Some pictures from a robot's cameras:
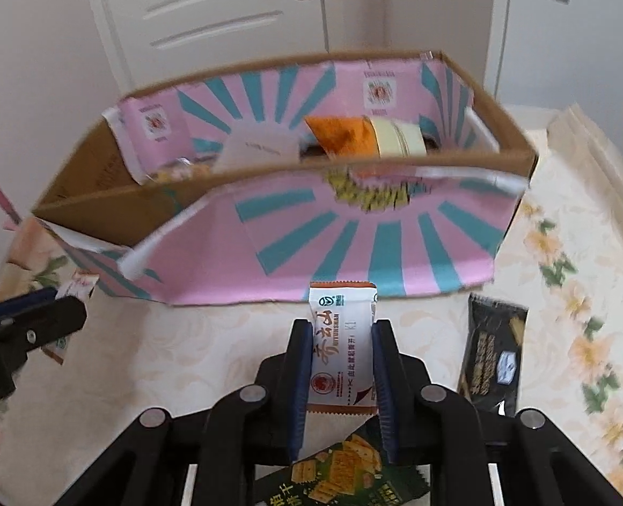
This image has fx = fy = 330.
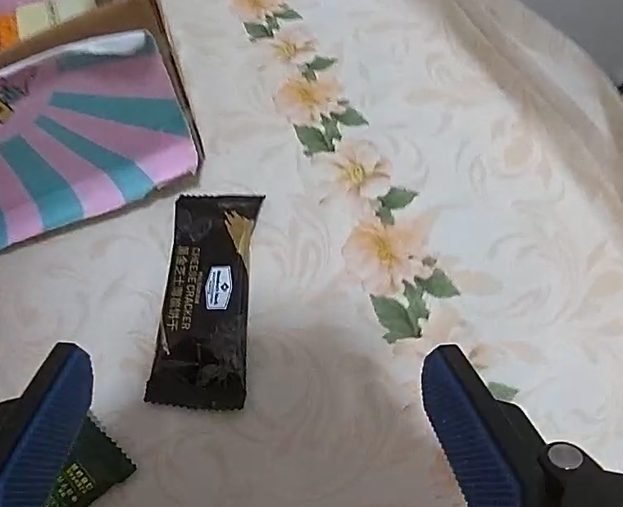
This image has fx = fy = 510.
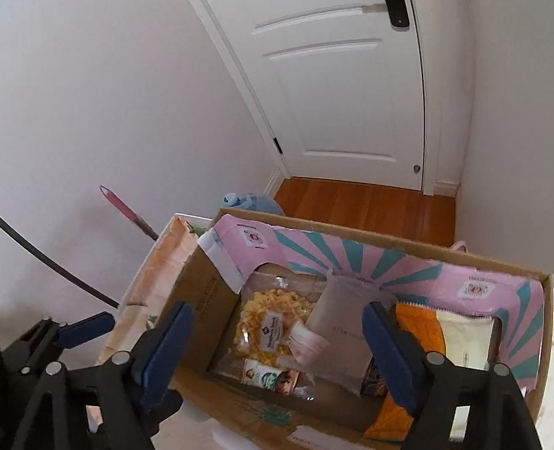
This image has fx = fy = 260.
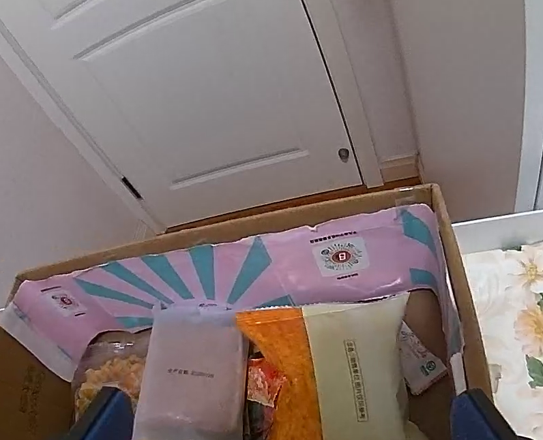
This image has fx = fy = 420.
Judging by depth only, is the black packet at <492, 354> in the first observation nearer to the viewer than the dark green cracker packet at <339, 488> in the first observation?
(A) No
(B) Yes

A

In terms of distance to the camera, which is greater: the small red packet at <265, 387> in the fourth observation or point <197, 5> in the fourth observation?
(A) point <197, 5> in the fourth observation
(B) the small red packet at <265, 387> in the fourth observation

A

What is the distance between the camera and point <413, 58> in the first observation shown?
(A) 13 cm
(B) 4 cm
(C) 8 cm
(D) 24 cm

D

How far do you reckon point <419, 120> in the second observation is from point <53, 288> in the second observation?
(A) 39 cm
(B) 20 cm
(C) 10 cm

B

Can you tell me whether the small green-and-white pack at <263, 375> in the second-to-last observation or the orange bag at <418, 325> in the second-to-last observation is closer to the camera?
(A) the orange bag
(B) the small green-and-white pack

A

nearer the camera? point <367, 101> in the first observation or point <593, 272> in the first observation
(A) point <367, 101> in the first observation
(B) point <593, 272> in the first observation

B

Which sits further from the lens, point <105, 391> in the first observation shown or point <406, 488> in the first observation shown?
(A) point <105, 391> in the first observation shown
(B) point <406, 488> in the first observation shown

A

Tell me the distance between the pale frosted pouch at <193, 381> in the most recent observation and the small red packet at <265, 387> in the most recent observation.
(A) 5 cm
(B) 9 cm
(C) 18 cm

A

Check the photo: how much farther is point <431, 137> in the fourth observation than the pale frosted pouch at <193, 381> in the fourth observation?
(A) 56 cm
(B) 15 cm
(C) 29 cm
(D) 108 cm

A

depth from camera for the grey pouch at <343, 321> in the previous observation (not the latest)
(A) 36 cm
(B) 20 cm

B

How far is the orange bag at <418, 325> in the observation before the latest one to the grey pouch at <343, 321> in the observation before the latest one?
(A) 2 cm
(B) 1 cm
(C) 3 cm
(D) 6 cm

D

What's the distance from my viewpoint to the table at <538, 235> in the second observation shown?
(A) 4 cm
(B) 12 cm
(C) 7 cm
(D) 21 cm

D

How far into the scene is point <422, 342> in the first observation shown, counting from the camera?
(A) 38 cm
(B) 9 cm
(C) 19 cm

C

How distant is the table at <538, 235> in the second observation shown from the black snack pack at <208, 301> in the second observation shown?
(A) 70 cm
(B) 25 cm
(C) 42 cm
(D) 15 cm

D

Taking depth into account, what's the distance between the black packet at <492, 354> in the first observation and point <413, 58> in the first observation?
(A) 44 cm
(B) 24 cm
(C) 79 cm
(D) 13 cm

B

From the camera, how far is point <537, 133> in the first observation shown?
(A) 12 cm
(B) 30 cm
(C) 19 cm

B

